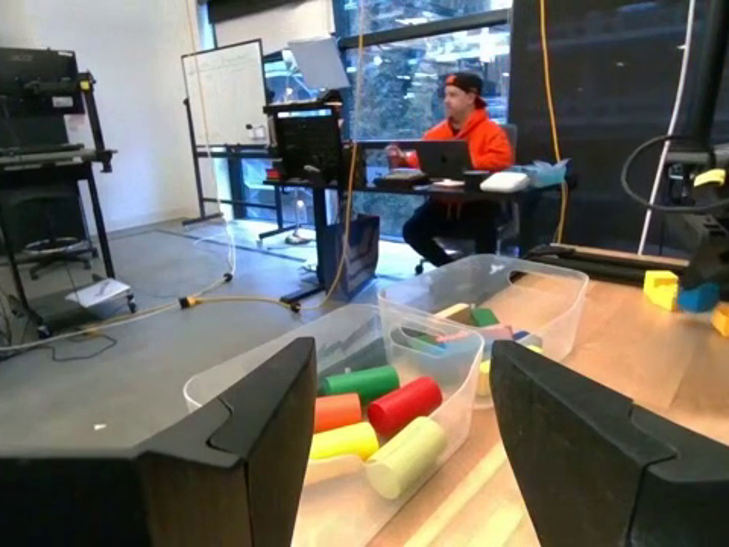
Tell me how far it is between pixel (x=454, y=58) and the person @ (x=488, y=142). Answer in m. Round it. ~1.2 m
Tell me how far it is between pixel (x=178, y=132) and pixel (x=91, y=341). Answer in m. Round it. ~2.8 m
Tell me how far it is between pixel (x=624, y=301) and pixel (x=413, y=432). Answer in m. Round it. ~0.4 m
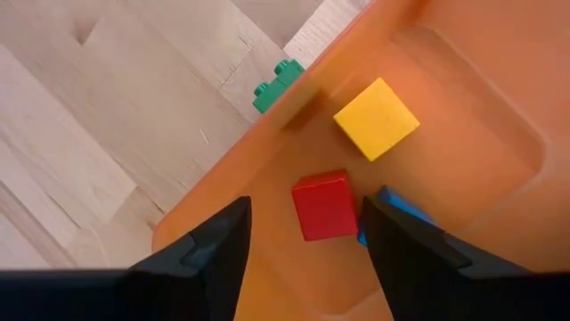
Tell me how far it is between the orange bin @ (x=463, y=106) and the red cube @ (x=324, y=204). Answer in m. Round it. ~0.1 m
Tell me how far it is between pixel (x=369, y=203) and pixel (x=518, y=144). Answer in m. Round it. ~0.1 m
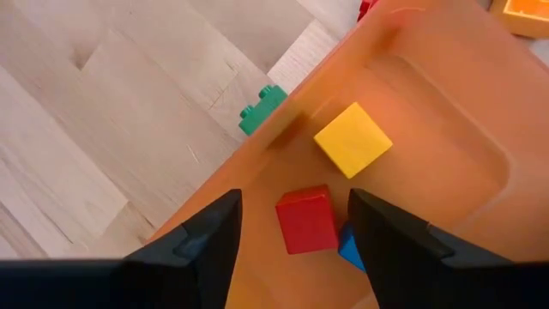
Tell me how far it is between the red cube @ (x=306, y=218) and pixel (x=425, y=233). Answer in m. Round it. ~0.1 m
